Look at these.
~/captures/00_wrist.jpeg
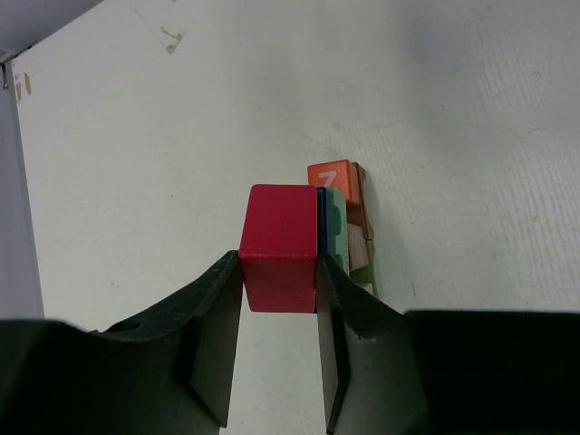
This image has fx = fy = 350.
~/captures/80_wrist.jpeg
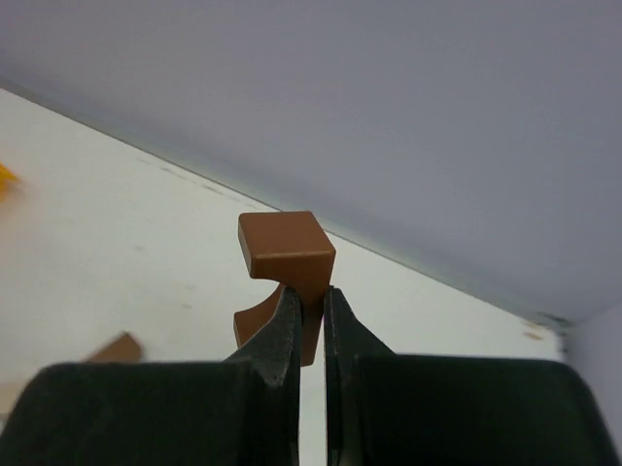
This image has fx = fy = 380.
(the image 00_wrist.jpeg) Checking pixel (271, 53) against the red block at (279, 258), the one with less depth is the red block at (279, 258).
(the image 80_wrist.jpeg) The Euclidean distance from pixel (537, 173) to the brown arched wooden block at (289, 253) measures 47 cm.
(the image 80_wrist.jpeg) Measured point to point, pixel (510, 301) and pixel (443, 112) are 33 cm apart.
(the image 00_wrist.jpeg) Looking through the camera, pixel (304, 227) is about 15 cm away.
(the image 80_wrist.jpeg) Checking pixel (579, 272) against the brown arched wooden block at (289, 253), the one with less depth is the brown arched wooden block at (289, 253).
